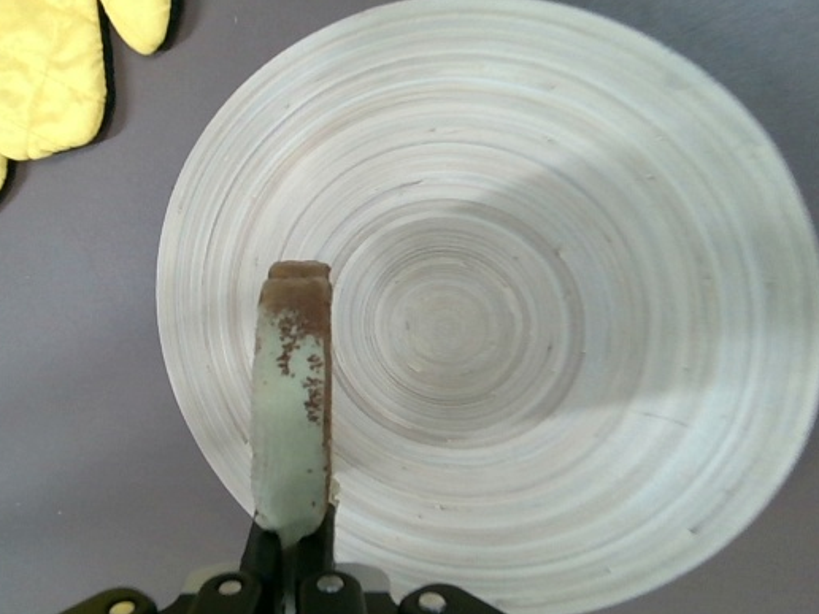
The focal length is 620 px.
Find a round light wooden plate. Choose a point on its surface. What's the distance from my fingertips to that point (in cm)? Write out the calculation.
Where the fingertips would meet: at (294, 536), depth ≈ 16.4 cm
Round light wooden plate: at (584, 216), depth ≈ 27.1 cm
Ahead = object depth - fingertip depth = 27.1 - 16.4 = 10.7 cm
Right of the fingertips ≈ 12.1 cm
Down from the fingertips ≈ -10.3 cm
Total distance = √(ahead² + right² + down²) = √(10.7² + 12.1² + (-10.3)²) = 19.2 cm
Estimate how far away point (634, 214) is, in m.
0.260
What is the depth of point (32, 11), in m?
0.331
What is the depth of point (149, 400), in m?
0.403
